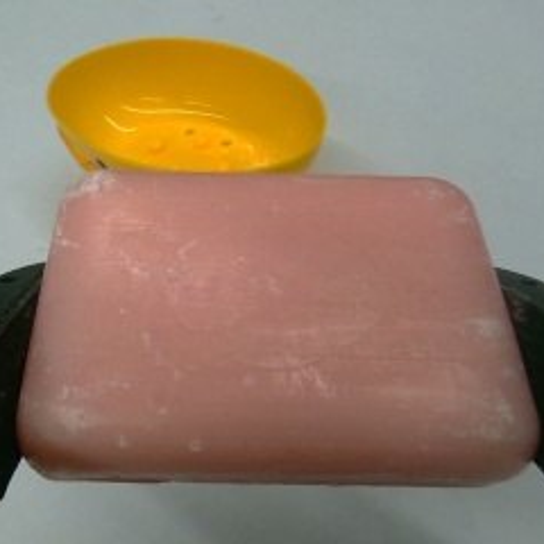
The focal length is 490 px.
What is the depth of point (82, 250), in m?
0.08
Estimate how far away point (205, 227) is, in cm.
8.0
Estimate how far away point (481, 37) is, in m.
0.28
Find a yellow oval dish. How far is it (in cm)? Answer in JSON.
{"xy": [184, 105], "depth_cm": 23.5}
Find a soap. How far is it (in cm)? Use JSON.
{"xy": [275, 343], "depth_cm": 7.0}
